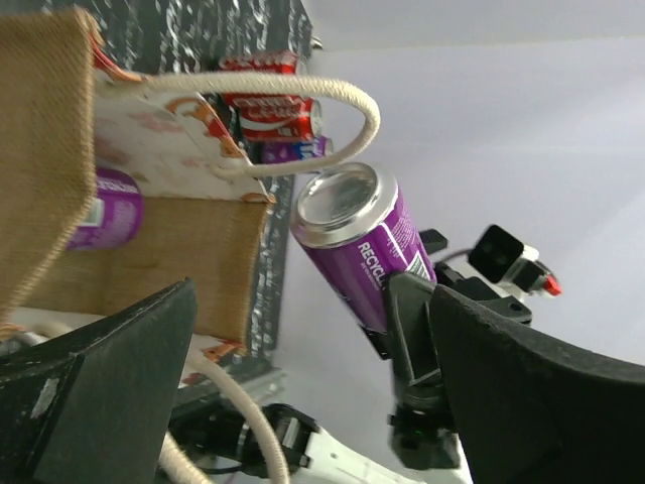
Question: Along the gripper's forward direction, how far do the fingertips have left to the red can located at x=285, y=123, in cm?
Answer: 40.6 centimeters

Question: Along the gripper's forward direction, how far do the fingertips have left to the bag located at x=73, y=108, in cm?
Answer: 6.1 centimeters

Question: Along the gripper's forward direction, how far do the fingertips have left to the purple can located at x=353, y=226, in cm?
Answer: 5.8 centimeters

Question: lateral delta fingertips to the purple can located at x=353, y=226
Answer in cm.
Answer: 2.1 centimeters right

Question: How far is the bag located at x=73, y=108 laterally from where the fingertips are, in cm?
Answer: 9.6 centimeters left

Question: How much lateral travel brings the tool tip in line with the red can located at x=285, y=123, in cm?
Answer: 4.3 centimeters left

